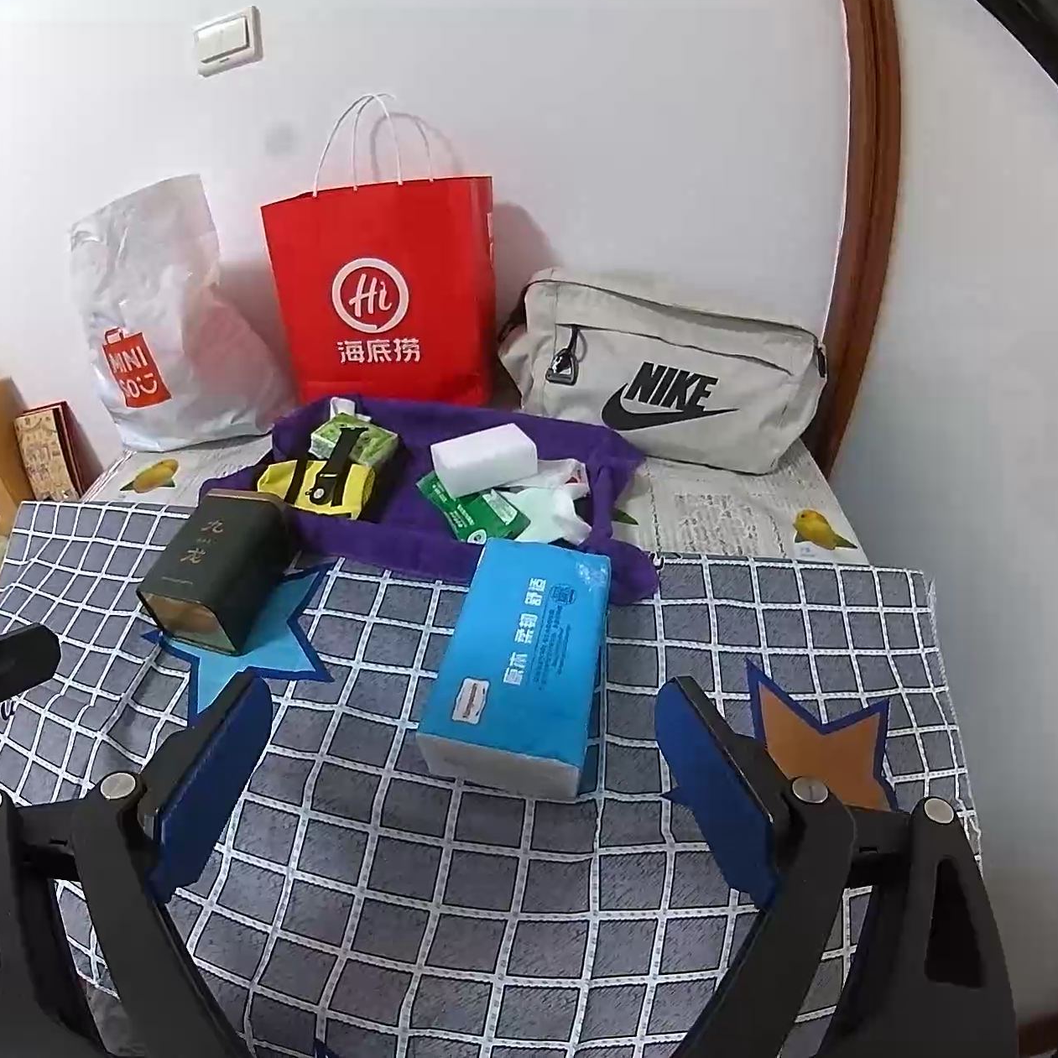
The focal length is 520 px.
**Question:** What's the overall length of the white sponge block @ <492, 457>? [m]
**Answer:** About 0.085 meters

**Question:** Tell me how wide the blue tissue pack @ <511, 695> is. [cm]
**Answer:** About 8.6 centimeters

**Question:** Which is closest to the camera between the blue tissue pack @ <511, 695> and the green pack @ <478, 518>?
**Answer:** The blue tissue pack

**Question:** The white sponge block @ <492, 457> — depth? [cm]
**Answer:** About 42.3 centimeters

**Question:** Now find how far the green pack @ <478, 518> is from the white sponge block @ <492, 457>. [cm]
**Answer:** About 5.1 centimeters

